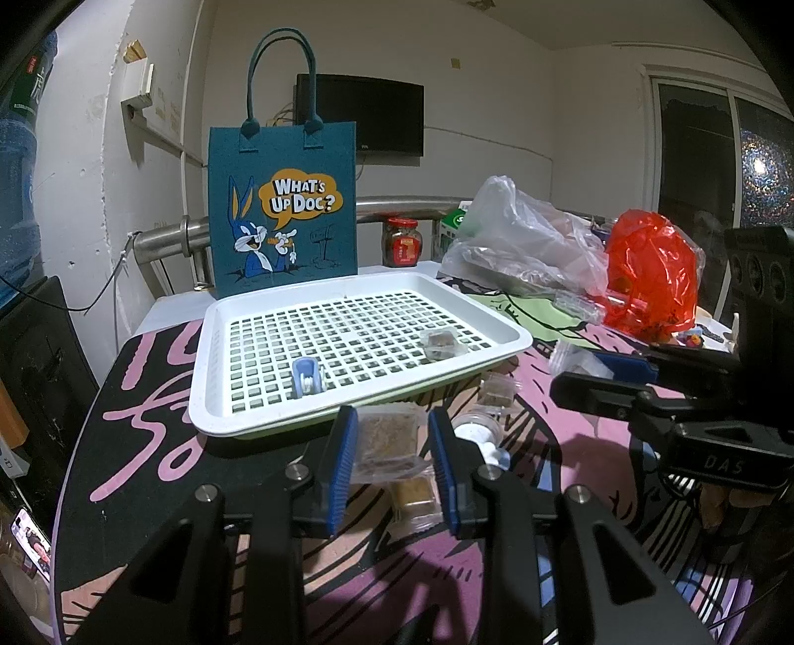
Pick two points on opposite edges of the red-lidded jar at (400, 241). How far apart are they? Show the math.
Real size ≈ 8.6 cm
Edges: (381, 241), (422, 241)
Size in the image = 422 - 381 = 41 px
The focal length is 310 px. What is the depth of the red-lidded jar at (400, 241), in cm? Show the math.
Depth = focal length · real size / size in the image = 310 · 8.6 / 41 = 65.0 cm
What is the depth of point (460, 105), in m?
1.61
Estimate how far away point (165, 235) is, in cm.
43.1
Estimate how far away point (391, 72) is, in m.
1.33
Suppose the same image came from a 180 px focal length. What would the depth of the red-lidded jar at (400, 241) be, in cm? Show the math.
Depth = focal length · real size / size in the image = 180 · 8.6 / 41 = 37.8 cm
